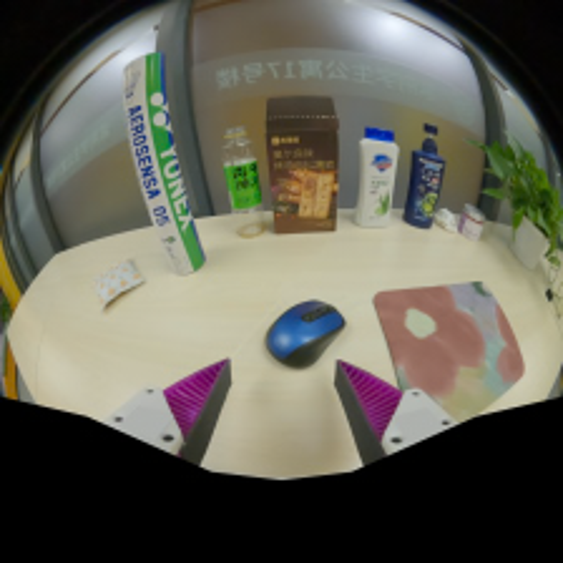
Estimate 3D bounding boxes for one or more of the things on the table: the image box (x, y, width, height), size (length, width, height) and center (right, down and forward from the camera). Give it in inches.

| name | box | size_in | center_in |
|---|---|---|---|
| blue computer mouse | [266, 302, 78, 65] | [3.2, 2.0, 1.5] | [1.0, 2.3, 9.0] |

